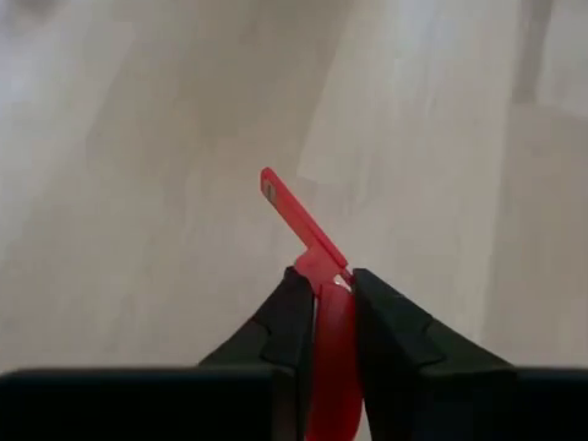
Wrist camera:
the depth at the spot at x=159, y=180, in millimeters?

169 mm

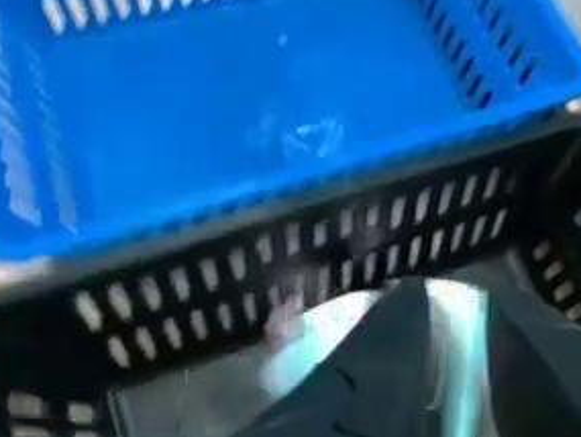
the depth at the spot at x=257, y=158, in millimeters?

217 mm

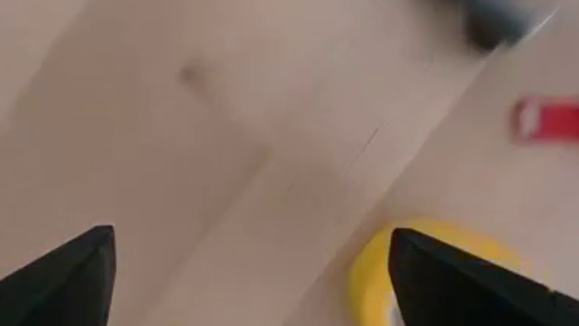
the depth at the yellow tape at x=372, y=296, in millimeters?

205 mm

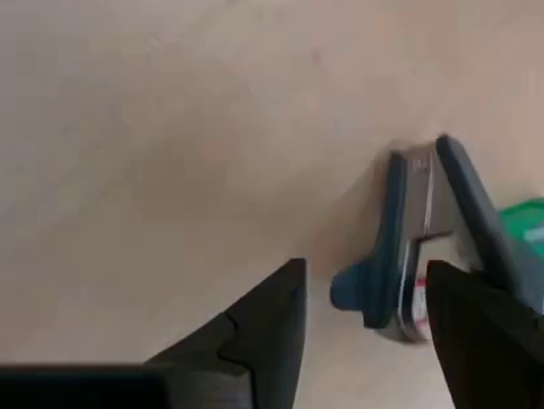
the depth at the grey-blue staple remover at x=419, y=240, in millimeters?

114 mm

